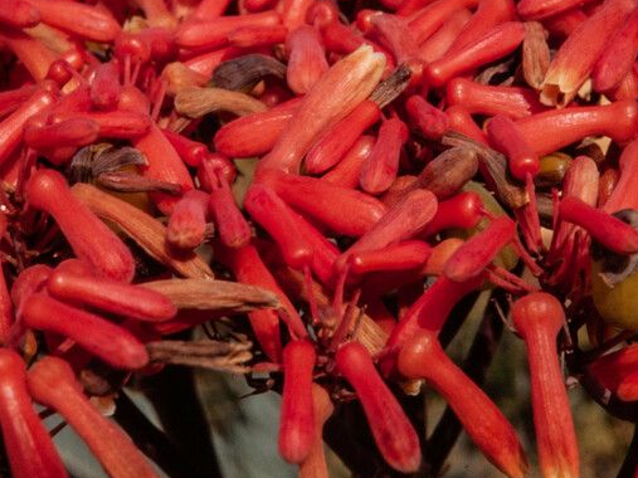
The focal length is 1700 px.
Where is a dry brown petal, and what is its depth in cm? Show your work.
Location: (141, 230)
Edge pixels: (74, 184), (212, 277)
Span in the image = sqrt((212 - 74)^2 + (277 - 184)^2) = 166 px
Physical span ≈ 2.8 cm
Distance = focal length * physical span / span in the image = 1700 * 2.8 / 166 = 28.7 cm
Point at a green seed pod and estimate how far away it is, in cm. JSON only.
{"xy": [637, 291], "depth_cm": 26.1}
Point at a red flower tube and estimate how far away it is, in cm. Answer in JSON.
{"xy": [549, 388], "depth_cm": 26.2}
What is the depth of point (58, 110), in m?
0.299
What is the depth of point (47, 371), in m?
0.259
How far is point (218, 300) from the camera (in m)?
0.266
